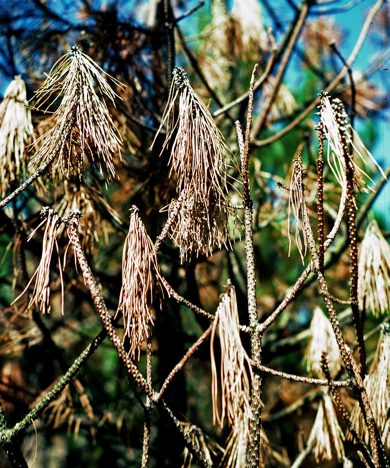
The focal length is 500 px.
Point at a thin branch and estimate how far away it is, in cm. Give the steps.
Location: (101, 302)
Edge pixels: (66, 218), (151, 398)
Span in pixels = √((151 - 66)² + (398 - 218)²) = 199 px
Real span ≈ 22.0 cm
Distance = focal length × real span / span in pixels = 500 × 22.0 / 199 = 55.3 cm
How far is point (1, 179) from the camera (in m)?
0.772
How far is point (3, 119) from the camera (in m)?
0.788
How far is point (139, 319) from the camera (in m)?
0.575
